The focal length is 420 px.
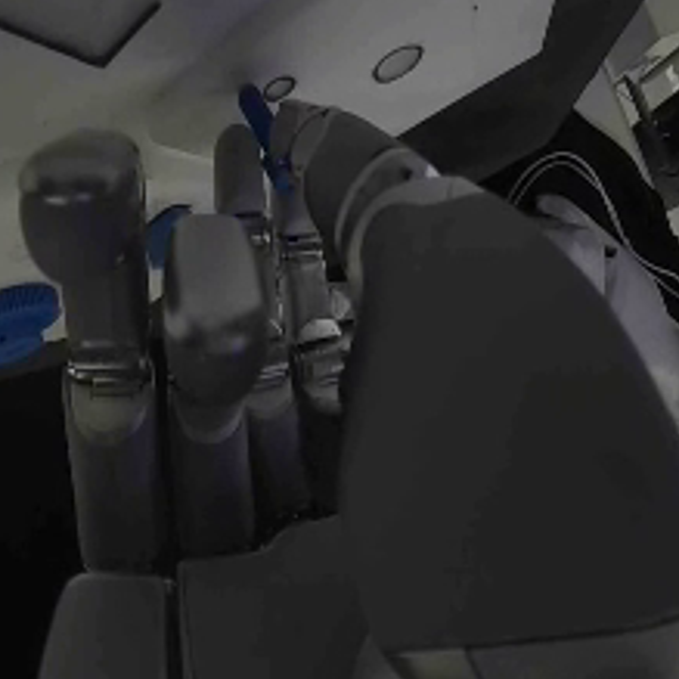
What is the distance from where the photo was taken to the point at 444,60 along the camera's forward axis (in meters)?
0.165

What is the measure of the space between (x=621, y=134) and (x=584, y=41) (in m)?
1.446

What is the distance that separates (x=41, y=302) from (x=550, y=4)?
0.280 meters

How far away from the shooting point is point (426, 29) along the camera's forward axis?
133 mm

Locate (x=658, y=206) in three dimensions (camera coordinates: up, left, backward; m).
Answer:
(0.354, -1.146, -1.193)

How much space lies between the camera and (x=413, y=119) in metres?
0.225

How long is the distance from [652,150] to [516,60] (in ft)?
5.404

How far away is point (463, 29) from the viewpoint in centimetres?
14.3

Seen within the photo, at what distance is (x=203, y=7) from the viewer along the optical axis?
8.4 centimetres

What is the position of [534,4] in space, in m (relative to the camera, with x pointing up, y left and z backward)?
(0.116, -0.084, -0.145)

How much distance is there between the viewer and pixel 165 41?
0.291 feet

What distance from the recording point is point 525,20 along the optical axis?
0.516 ft

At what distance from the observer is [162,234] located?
187 mm

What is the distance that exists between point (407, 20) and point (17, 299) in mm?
209

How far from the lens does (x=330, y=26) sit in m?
0.110

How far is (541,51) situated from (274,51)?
0.181 m

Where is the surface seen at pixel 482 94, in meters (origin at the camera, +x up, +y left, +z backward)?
(0.123, -0.089, -0.234)
